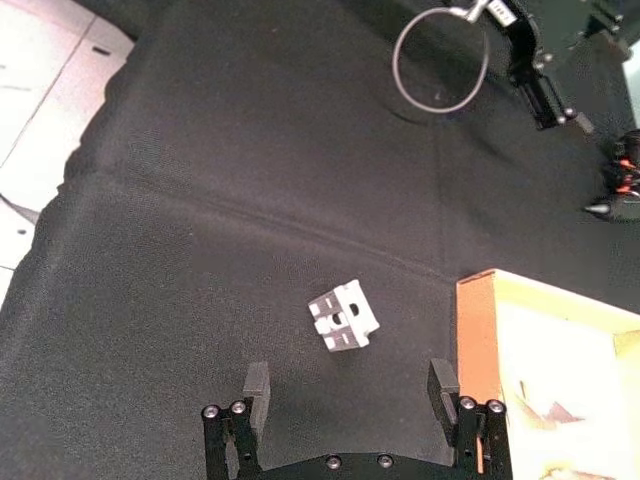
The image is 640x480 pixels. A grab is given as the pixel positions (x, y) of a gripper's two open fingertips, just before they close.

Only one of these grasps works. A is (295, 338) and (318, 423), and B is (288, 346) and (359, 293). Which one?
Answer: B

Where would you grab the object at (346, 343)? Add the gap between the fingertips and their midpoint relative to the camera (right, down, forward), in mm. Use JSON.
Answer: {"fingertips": [[319, 284], [339, 362]], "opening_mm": 49, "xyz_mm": [6, 50, 242]}

